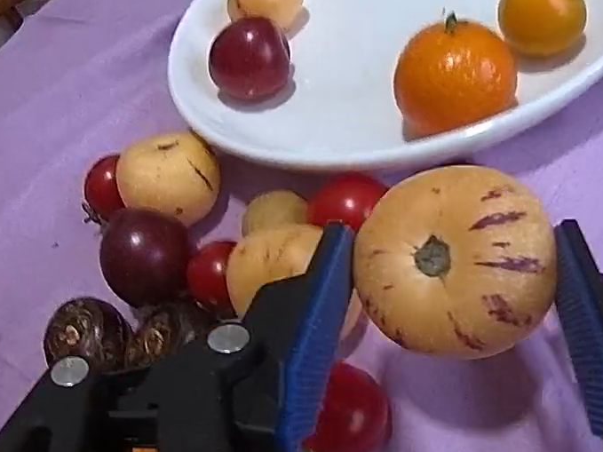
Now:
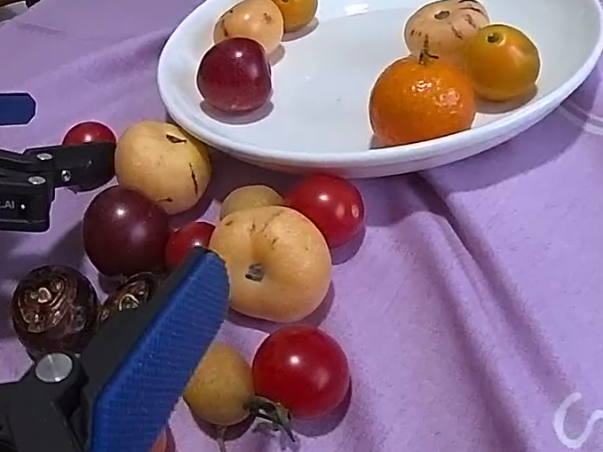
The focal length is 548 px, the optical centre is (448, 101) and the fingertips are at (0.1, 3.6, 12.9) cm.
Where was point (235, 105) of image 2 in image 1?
[253, 91]
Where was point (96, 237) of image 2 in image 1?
[114, 269]
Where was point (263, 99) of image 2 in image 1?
[284, 80]
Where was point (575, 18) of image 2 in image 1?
out of view
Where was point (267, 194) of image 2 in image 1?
[290, 202]
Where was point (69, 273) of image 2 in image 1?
[96, 307]
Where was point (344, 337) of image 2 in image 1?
[380, 367]
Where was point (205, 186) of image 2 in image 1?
[219, 195]
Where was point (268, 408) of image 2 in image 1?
out of view
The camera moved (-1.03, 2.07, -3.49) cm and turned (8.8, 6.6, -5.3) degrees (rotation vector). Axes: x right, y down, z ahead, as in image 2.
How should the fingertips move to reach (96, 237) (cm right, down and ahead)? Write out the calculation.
Same point in image 1: (114, 269)
Lens distortion: significant, but it mostly cancels in the depth
Without the rotation = (114, 269) rotated by (-8.8, -6.6, 5.3) degrees = (-25, 346)
Shift in x = -25 - 96 = -121 px
Pixels from centre = -25 - 448 = -473 px
Depth = (focal length × move right - pixels from centre × move ahead) / shift = (548 × (-1.03) - (-473) × (-3.49)) / (-121) = (-564.44 - 1650.77) / (-121) = -2215.21 / (-121) = 18.3 cm
Right of the camera ≈ -14.2 cm
Down from the camera ≈ 5.5 cm
From the fingertips = (right, down, depth) - fingertips = (-14.2, 5.5, 18.3) - (0.1, 3.6, 12.9) = (-14.3, 1.9, 5.4) cm
Is that point where the fingertips would close? no
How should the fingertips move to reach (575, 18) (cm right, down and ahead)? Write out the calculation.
Same point in image 1: out of view, so can't triangulate
Depth by eye ≈ 31.3 cm
Right of the camera ≈ 7.5 cm
Down from the camera ≈ -4.9 cm
From the fingertips = (right, down, depth) - fingertips = (7.5, -4.9, 31.3) - (0.1, 3.6, 12.9) = (7.4, -8.5, 18.4) cm
Is that point where the fingertips would close? no
